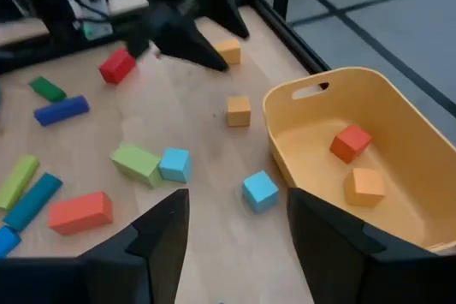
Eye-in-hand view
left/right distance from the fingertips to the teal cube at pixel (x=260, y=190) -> Right 4 cm
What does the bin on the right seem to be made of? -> Plastic, by the look of it.
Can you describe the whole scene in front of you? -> I see a light tabletop scattered with colourful blocks in red, green, blue and orange. On the right is a yellow-orange bin with a red block and an orange block inside. Black gripper fingers show at the bottom, and another dark gripper-like shape is at the top.
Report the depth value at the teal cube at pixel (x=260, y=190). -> 30 cm
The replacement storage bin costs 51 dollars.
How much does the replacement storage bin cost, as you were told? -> The replacement storage bin costs 51 dollars.
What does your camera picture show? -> It shows colourful blocks spread over a pale tabletop beside a yellow-orange bin that holds two of them.
